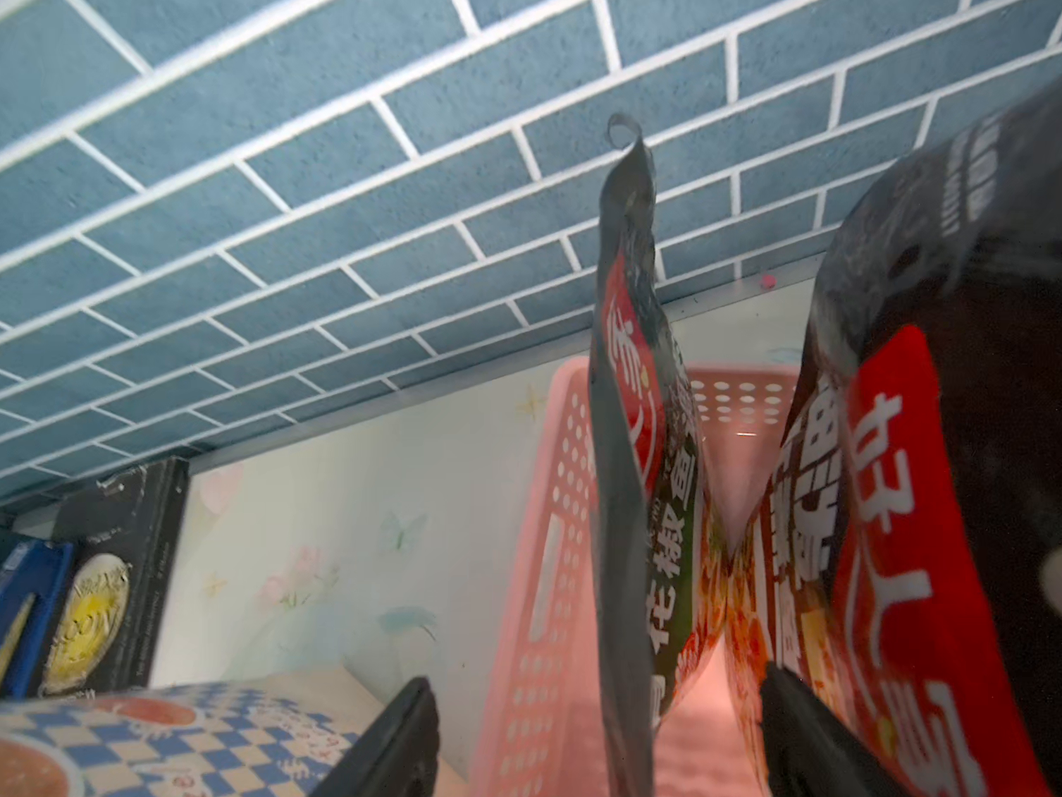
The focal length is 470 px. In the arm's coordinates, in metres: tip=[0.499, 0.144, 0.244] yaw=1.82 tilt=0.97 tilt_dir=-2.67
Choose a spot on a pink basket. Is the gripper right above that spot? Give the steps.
Pink basket: pixel (537, 774)
Where the gripper would land: (703, 687)
Offset right in the image ≈ -0.095 m
Offset up in the image ≈ -0.043 m
Image right, in the arm's axes = (cos(yaw), sin(yaw)) = (cos(1.82), sin(1.82)) = (-0.247, 0.969)
Image up, in the arm's axes = (-sin(yaw), cos(yaw)) = (-0.969, -0.247)
Move = offset right × image right + offset up × image up = -0.095 × (-0.247, 0.969) + (-0.043) × (-0.969, -0.247) = (0.065, -0.081) m
Target = tip + move = (0.499, 0.144) + (0.065, -0.081) = (0.564, 0.063) m
Distance to move = √(0.065² + (-0.081)²) = 0.104 m
Lined up (within 0.02 m)? 0.104 ≥ 0.02, so no
